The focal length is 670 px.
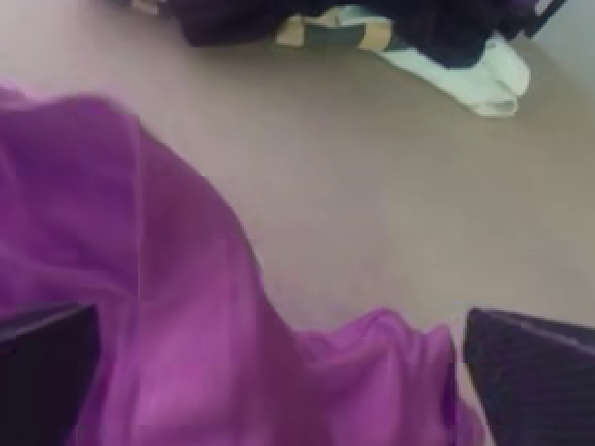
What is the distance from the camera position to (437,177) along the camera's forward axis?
360 millimetres

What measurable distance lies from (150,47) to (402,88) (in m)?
0.15

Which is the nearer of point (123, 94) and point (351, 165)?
point (123, 94)

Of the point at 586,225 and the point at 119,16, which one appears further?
the point at 586,225

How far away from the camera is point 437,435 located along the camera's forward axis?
234 millimetres

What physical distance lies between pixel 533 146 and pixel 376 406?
26.1 cm

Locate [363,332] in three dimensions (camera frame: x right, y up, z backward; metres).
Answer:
(0.026, -0.043, -0.262)

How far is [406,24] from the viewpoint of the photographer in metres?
0.36

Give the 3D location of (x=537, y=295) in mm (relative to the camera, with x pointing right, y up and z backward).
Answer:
(131, -42, -350)

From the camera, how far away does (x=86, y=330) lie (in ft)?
0.35

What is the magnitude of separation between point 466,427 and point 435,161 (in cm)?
16.3

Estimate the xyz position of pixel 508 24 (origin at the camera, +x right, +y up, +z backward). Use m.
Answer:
(0.132, 0.121, -0.386)

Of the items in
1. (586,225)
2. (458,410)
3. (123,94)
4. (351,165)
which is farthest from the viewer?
(586,225)

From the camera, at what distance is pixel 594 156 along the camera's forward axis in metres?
0.45

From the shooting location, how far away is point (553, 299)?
35.4cm

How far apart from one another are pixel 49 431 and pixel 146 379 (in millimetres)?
44

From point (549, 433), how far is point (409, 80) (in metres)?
0.33

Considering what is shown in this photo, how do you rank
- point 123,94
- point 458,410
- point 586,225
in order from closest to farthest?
point 458,410, point 123,94, point 586,225

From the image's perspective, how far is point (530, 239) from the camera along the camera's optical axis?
371 mm

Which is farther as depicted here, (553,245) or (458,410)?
(553,245)

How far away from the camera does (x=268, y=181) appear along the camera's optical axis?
305 millimetres

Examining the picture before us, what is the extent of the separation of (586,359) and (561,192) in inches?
14.17

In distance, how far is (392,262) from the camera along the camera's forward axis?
1.032 ft
